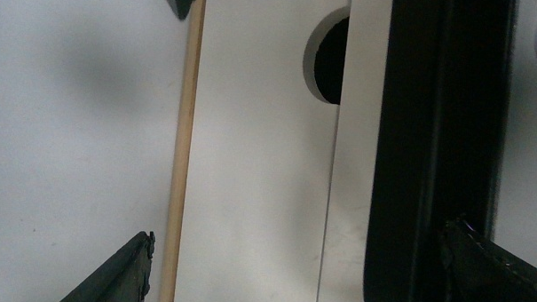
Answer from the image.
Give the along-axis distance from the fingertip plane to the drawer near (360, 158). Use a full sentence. Moving straight along its axis, the tool tip reaches the level of the drawer near (360, 158) after 1.5 inches.
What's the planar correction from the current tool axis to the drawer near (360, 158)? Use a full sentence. To line the gripper up with the drawer near (360, 158), it should move 1.3 inches right and 0.1 inches up.
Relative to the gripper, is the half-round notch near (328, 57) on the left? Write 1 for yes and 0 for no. 0
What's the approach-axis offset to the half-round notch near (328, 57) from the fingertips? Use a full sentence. In the pointing direction, the distance still to close between the jaws and the half-round notch near (328, 57) is 3.1 inches.
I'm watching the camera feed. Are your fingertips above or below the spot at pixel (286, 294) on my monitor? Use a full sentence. The fingertips appear above the spot at pixel (286, 294) in the picture.
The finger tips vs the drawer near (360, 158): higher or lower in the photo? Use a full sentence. In the photo, the finger tips appear lower than the drawer near (360, 158).
